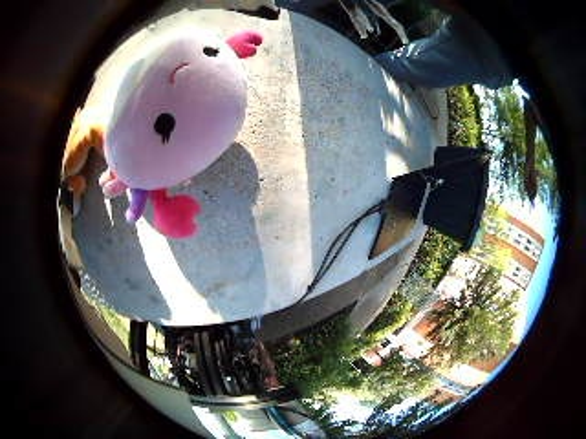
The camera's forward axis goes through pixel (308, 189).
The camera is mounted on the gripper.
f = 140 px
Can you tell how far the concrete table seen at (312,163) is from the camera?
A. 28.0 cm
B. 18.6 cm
B
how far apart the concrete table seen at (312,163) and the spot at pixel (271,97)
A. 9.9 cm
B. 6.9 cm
A
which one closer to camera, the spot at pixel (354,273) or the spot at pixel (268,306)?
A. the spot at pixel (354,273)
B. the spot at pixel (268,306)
B
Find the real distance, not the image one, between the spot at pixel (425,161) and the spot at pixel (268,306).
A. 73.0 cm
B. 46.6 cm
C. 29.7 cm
A
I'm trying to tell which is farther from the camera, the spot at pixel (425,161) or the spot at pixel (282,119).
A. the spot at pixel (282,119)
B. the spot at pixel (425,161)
B
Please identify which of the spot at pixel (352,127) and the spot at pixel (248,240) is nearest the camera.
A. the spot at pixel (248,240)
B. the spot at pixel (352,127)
A
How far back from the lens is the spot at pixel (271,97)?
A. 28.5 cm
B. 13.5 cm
B
